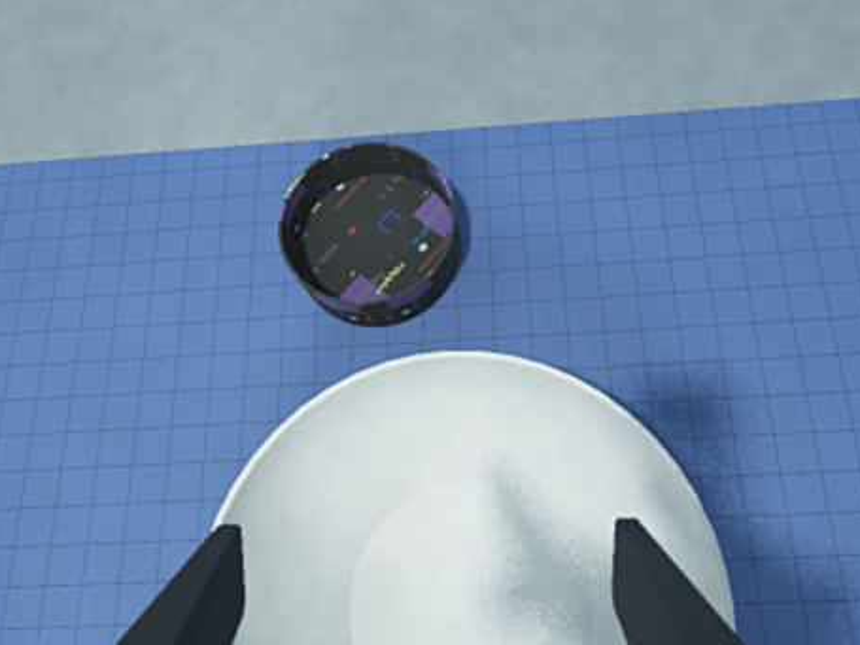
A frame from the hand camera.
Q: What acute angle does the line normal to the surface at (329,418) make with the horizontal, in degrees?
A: 11 deg
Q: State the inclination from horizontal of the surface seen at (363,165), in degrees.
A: 89 deg
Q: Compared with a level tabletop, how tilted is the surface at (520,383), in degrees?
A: 78 deg
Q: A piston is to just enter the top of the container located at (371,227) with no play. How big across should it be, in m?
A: 0.079 m
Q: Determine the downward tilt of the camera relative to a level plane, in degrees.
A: 71 deg
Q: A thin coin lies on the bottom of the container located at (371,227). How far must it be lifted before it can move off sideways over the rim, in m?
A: 0.028 m
